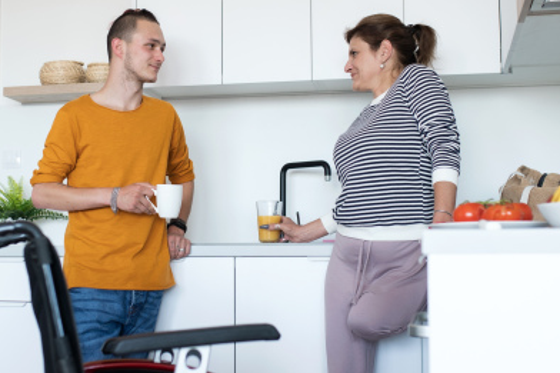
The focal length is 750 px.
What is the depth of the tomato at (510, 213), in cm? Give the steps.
Edges: (482, 214), (532, 214)
Physical size: about 8.0 cm
Apparent size = 532 - 482 = 50 px
Distance from the camera = focal length * physical size / apparent size = 750 * 8.0 / 50 = 120.0 cm
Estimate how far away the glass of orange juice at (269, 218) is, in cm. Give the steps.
Edges: (268, 200), (270, 242)
Physical size: about 14.5 cm
Apparent size = sqrt((270 - 268)^2 + (242 - 200)^2) = 42 px
Distance from the camera = focal length * physical size / apparent size = 750 * 14.5 / 42 = 258.9 cm
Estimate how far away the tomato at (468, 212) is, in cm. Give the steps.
Edges: (453, 212), (483, 212)
Physical size: about 4.9 cm
Apparent size = 483 - 453 = 30 px
Distance from the camera = focal length * physical size / apparent size = 750 * 4.9 / 30 = 122.5 cm
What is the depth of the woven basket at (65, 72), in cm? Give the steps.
Edges: (39, 73), (84, 71)
Physical size: about 18.1 cm
Apparent size = sqrt((84 - 39)^2 + (73 - 71)^2) = 45 px
Distance from the camera = focal length * physical size / apparent size = 750 * 18.1 / 45 = 301.7 cm
